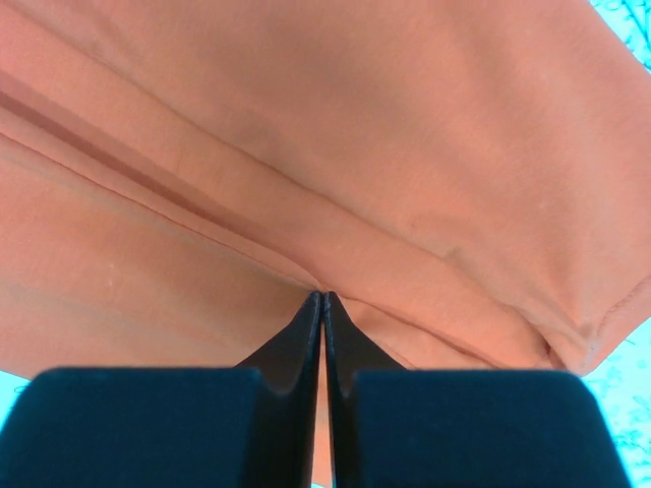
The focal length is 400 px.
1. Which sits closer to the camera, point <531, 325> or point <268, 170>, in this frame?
point <268, 170>
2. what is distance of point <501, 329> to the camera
0.179 m
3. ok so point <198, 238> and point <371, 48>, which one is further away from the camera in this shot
point <198, 238>
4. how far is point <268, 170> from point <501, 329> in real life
0.124 m
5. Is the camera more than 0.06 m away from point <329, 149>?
yes
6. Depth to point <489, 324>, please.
0.178 m
